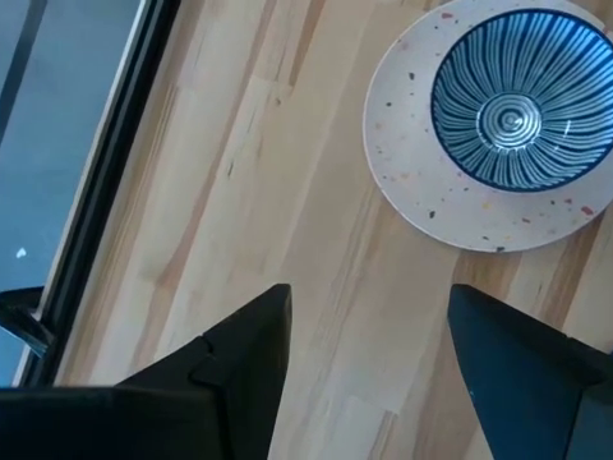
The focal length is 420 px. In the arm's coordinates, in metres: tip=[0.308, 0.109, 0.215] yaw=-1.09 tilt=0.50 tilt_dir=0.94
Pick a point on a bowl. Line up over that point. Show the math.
Bowl: pixel (530, 106)
Where the gripper would land: (423, 284)
Error right in the picture ≈ 0.080 m
Error up in the picture ≈ 0.125 m
Picture right, in the arm's axes = (cos(yaw), sin(yaw)) = (cos(-1.09), sin(-1.09)) = (0.462, -0.887)
Picture up, in the arm's axes = (-sin(yaw), cos(yaw)) = (0.887, 0.462)
Move = error right · picture right + error up · picture up = 0.080 · (0.462, -0.887) + 0.125 · (0.887, 0.462) = (0.148, -0.013) m
Target = tip + move = (0.308, 0.109) + (0.148, -0.013) = (0.456, 0.096) m
Length of the move = √(0.148² + (-0.013)²) = 0.149 m
Lined up already (within 0.02 m)? 0.149 ≥ 0.02, so no
